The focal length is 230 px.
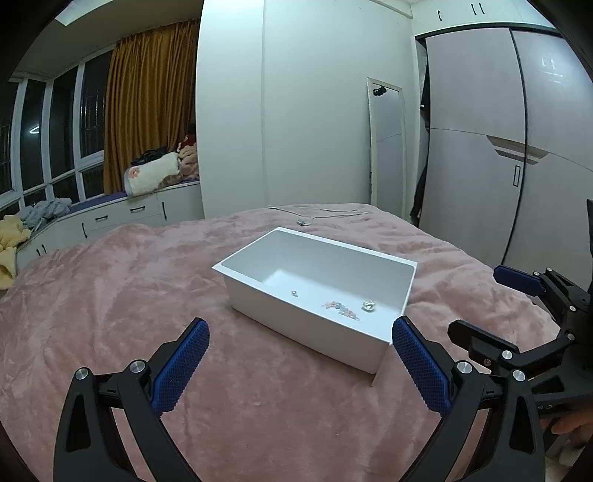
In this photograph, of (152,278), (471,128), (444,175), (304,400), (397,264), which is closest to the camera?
(304,400)

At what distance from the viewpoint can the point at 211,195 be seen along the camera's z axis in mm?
1245

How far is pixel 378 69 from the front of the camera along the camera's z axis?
1.253m

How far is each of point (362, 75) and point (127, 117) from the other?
201.8cm

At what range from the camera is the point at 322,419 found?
22.1cm

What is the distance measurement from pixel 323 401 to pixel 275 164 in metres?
1.341

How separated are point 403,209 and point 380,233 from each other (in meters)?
1.425

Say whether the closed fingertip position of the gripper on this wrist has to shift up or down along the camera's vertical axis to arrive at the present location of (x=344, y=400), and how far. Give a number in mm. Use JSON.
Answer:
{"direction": "down", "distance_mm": 150}

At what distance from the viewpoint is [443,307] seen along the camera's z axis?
359 mm

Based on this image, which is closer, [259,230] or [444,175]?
[259,230]

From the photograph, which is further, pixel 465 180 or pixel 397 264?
pixel 465 180

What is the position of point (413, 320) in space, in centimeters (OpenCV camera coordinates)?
(20.0, 11.3, 35.0)

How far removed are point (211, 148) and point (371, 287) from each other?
1165 millimetres

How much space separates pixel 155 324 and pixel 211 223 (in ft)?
1.710

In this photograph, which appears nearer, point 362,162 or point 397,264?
point 397,264

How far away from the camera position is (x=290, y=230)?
46.3 cm

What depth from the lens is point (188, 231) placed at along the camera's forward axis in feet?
2.292

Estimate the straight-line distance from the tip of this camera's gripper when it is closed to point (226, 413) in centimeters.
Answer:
20.2

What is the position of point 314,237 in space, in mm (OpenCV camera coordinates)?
(31, -36, 437)

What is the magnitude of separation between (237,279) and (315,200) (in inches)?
51.82

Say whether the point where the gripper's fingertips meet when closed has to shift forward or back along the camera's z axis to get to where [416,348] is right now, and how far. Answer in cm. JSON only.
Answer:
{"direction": "back", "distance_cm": 4.7}

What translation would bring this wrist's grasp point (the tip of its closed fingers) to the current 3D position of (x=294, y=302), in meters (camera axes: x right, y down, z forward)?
(-0.006, 0.023, 0.148)

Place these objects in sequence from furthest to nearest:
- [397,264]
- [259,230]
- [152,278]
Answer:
[259,230]
[152,278]
[397,264]

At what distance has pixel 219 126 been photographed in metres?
1.081

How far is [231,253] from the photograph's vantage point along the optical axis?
1.884 ft

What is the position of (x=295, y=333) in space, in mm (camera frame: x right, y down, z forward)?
(-4, 115, 323)

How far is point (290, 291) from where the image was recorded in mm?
449
